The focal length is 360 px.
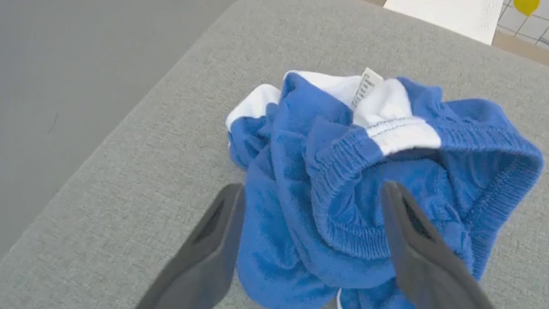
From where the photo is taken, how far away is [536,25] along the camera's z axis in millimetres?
717

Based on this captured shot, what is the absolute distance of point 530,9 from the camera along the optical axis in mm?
703

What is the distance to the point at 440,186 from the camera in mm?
166

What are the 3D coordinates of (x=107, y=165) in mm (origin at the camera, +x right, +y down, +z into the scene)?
(-127, 8, 279)

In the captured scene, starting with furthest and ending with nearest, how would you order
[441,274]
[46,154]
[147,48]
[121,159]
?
[147,48]
[46,154]
[121,159]
[441,274]

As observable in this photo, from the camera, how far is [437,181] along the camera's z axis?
16.6cm

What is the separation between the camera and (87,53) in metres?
0.84

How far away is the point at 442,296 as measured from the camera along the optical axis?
0.07 m

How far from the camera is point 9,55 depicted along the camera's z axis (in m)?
0.85

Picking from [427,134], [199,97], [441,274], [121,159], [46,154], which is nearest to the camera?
[441,274]

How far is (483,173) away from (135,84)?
76.1cm

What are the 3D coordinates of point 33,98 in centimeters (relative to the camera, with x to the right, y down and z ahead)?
(-51.0, -12.0, 78.4)

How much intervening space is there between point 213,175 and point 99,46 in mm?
740

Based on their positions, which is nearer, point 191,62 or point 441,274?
point 441,274

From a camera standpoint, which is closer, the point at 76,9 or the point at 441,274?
the point at 441,274

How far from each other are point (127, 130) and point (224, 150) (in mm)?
84

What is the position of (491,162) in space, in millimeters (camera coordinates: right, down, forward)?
(105, 4, 166)

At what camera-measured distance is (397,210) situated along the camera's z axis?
9.3 cm

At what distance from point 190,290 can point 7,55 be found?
3.288 feet

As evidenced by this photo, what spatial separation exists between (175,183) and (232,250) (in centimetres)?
17.9

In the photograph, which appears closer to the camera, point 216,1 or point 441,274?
point 441,274

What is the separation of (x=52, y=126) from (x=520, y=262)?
32.18 inches

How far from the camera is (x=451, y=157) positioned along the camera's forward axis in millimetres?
167
